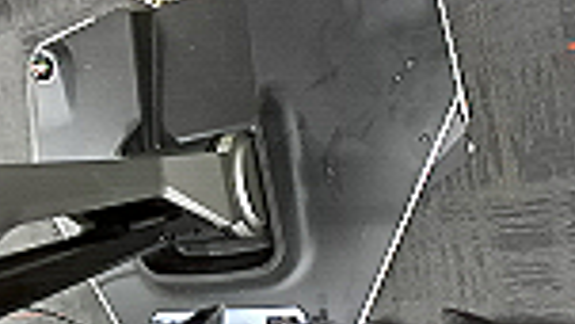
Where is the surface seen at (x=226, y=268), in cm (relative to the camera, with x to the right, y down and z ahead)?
(-7.8, 13.6, 42.1)

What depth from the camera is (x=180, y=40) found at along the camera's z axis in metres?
0.522

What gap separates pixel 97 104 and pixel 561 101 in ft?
2.558

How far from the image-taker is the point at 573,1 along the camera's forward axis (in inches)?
22.34

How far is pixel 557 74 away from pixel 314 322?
585mm

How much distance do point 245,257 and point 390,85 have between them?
0.281 meters

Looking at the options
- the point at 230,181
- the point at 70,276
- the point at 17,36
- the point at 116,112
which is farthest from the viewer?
the point at 17,36

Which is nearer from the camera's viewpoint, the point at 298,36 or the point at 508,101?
the point at 298,36

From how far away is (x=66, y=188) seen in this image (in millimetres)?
240

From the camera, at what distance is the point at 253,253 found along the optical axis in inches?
17.44

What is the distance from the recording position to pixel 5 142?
37.79 inches

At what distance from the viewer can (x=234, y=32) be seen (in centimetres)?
49.1

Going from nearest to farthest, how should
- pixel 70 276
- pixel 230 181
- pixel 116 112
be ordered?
pixel 70 276
pixel 230 181
pixel 116 112

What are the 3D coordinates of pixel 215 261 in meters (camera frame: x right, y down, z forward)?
(-0.098, 0.135, 0.449)

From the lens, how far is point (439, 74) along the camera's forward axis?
14.63 inches

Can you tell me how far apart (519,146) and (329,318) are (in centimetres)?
47.7

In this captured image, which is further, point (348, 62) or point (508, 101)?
point (508, 101)

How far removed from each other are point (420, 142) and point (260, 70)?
0.217 metres

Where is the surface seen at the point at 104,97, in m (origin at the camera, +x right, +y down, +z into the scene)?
(-0.287, -0.102, 0.514)

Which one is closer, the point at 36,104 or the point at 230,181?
the point at 230,181

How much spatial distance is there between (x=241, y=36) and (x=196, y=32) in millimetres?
83

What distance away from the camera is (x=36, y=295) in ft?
0.784

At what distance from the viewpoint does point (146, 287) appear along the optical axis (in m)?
0.472
